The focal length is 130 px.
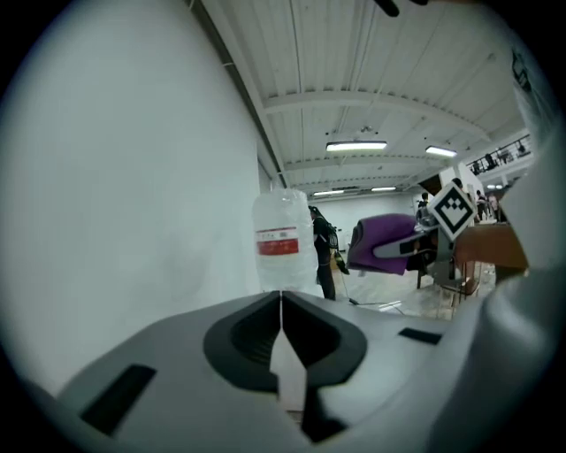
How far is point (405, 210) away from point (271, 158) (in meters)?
5.610

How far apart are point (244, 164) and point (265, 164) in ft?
4.742

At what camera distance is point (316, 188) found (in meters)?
4.293

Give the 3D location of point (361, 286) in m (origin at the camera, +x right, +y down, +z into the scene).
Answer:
(1.498, 1.147, 2.199)

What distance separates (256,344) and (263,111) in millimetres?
1978

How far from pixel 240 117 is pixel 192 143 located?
3.271 ft

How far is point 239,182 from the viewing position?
1.036 m

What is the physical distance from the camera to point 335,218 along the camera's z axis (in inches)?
184.95

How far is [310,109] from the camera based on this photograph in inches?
60.22

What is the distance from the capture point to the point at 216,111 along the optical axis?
27.88 inches

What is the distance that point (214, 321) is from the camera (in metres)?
0.058

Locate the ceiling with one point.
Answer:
(371,80)

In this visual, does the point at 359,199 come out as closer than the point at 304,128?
No

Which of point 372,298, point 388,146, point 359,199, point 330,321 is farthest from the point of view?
point 359,199

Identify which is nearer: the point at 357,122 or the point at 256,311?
the point at 256,311

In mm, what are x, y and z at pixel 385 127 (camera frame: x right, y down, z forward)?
(1884, -1807, 1752)

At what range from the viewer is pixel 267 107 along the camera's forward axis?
4.280 feet

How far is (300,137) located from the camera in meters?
2.169
